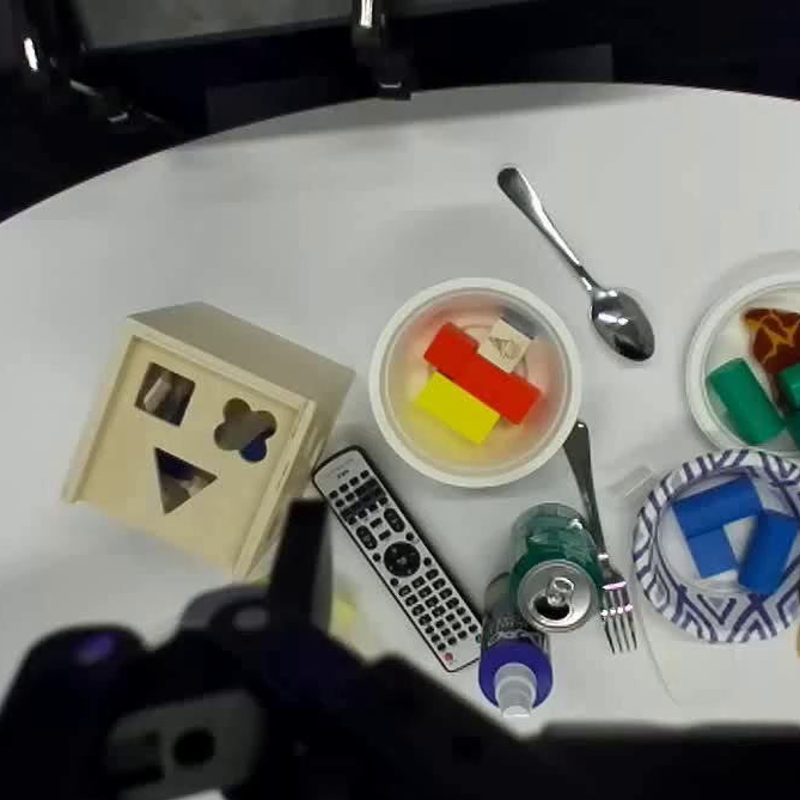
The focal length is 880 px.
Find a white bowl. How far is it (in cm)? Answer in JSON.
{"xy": [466, 303], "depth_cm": 66.3}
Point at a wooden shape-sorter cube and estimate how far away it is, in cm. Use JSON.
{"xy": [217, 404], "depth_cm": 59.6}
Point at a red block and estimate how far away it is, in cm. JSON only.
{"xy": [456, 348], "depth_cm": 66.2}
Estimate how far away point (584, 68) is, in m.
1.075
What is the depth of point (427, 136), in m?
0.659
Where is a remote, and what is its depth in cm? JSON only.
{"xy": [349, 482], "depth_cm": 71.6}
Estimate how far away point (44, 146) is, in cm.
145.9
